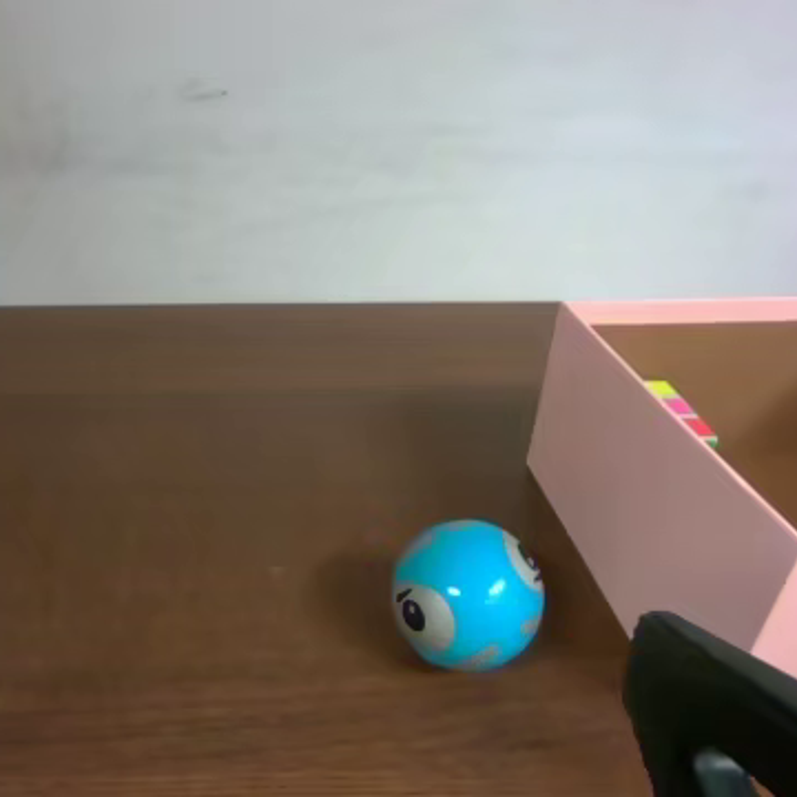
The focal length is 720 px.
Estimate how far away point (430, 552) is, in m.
0.282
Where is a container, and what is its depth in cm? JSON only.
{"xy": [665, 501], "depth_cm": 28.6}
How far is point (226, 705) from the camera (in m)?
0.279
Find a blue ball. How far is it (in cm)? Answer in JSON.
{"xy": [468, 594], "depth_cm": 26.4}
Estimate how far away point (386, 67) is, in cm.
53.6
